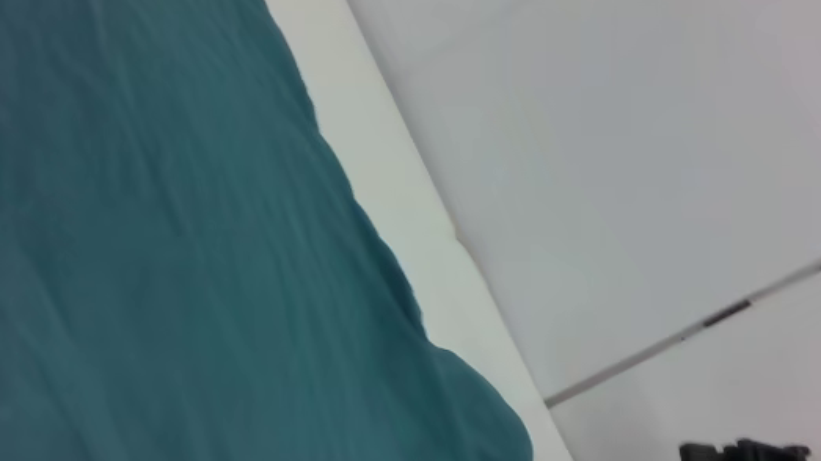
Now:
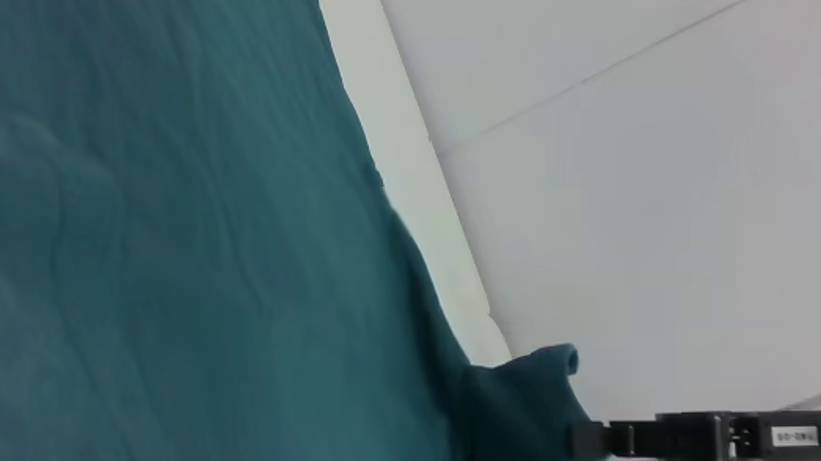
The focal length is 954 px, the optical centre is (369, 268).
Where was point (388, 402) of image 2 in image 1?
[352, 328]
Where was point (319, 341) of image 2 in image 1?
[275, 275]
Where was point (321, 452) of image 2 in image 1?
[284, 380]
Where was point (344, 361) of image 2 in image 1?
[303, 293]
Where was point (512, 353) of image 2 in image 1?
[481, 273]
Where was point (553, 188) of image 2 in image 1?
[505, 106]
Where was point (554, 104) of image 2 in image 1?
[499, 21]
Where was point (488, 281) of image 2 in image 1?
[451, 205]
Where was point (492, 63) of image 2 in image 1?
out of view
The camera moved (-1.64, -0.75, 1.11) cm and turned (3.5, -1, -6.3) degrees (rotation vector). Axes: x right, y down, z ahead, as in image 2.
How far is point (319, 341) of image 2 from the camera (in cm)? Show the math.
Match in image 1: (275, 275)
Lens distortion: small
With the camera's turn undone = (275, 275) rotated by (-3.5, 1, 6.3) degrees = (288, 324)
Shift in x = 288 - 319 = -31 px
Pixels from centre = 288 - 369 = -81 px
Depth = (focal length · move right - pixels from centre · move ahead) / shift = (954 · (-1.64) - (-81) · 1.11) / (-31) = (-1564.56 - (-89.91)) / (-31) = -1474.65 / (-31) = 47.6 cm
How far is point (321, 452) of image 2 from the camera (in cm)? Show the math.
Match in image 1: (284, 380)
Lens distortion: small
With the camera's turn undone = (284, 380) rotated by (-3.5, 1, 6.3) degrees = (285, 430)
Shift in x = 285 - 321 = -36 px
Pixels from centre = 285 - 369 = -84 px
Depth = (focal length · move right - pixels from centre · move ahead) / shift = (954 · (-1.64) - (-84) · 1.11) / (-36) = (-1564.56 - (-93.24)) / (-36) = -1471.32 / (-36) = 40.9 cm
